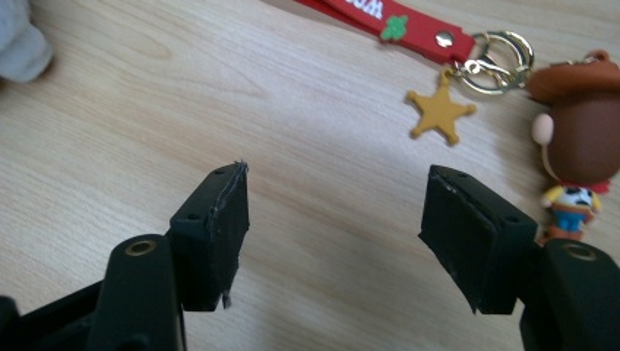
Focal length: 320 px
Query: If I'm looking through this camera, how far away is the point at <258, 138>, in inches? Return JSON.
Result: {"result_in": 5.5}
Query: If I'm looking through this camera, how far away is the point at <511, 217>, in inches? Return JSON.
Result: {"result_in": 2.7}
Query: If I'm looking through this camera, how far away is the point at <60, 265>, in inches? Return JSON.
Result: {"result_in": 5.1}
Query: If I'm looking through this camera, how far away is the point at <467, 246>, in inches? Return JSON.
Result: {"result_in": 3.0}
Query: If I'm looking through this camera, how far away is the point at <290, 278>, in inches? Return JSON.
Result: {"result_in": 5.0}
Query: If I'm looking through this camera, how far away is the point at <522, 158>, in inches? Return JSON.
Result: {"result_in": 5.3}
